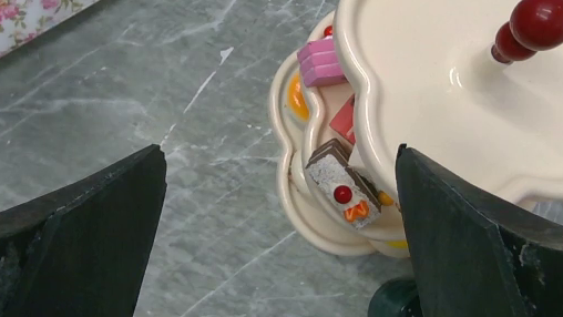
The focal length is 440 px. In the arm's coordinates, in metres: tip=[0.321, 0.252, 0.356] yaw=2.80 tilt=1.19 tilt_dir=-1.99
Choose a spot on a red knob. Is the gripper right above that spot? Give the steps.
Red knob: at (542, 23)
Where the gripper would land: (236, 212)
Error right in the image ≈ 0.132 m
Error up in the image ≈ 0.073 m
Image right, in the arm's axes = (cos(yaw), sin(yaw)) = (cos(2.80), sin(2.80)) = (-0.942, 0.335)
Image up, in the arm's axes = (-sin(yaw), cos(yaw)) = (-0.335, -0.942)
Move = error right × image right + error up × image up = 0.132 × (-0.942, 0.335) + 0.073 × (-0.335, -0.942) = (-0.149, -0.025) m
Goal = tip + move = (0.321, 0.252) + (-0.149, -0.025) = (0.172, 0.227) m
Length of the move = √((-0.149)² + (-0.025)²) = 0.151 m
Lined up (within 0.02 m)? 0.151 ≥ 0.02, so no
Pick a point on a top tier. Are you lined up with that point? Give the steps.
Top tier: at (542, 126)
Where the gripper would land: (236, 212)
Error right in the image ≈ 0.181 m
Error up in the image ≈ 0.040 m
Image right, in the arm's axes = (cos(yaw), sin(yaw)) = (cos(2.80), sin(2.80)) = (-0.942, 0.335)
Image up, in the arm's axes = (-sin(yaw), cos(yaw)) = (-0.335, -0.942)
Move = error right × image right + error up × image up = 0.181 × (-0.942, 0.335) + 0.040 × (-0.335, -0.942) = (-0.184, 0.023) m
Goal = tip + move = (0.321, 0.252) + (-0.184, 0.023) = (0.137, 0.275) m
Length of the move = √((-0.184)² + 0.023²) = 0.185 m
Lined up (within 0.02 m)? 0.185 ≥ 0.02, so no
